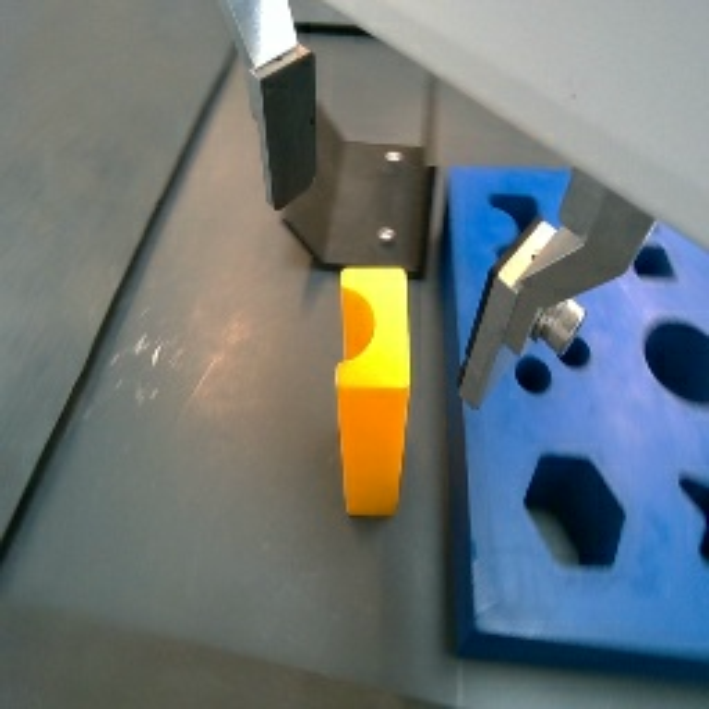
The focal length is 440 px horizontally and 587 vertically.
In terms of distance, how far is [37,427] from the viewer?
0.260 m

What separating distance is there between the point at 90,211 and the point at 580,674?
37.5 centimetres

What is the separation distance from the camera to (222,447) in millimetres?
268

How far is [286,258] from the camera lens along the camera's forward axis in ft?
1.115

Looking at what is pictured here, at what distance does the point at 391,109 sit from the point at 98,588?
38.6 centimetres

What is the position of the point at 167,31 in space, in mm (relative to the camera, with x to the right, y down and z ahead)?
(-174, -238, 418)

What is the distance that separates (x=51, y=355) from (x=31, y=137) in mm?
123

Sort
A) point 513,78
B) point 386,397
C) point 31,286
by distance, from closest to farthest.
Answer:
point 513,78 → point 386,397 → point 31,286

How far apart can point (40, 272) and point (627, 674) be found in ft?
1.229

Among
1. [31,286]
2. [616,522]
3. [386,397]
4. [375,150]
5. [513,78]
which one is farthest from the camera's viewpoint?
[375,150]

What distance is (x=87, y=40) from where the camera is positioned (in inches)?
13.88

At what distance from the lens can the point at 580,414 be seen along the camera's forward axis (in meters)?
0.213

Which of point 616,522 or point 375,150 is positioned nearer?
point 616,522

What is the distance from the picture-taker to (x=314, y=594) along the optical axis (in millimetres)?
227

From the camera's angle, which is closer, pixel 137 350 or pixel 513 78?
pixel 513 78

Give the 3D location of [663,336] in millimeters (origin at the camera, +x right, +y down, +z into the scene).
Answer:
(180, -9, 244)

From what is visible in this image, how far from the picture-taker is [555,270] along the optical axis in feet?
0.312

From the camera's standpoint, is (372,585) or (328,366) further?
(328,366)

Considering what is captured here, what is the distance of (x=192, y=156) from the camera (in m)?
0.405

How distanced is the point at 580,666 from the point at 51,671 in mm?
235

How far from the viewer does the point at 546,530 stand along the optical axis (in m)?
0.233

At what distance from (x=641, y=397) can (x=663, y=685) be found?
0.333 feet

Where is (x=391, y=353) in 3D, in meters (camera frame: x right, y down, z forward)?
(0.018, -0.001, 0.172)
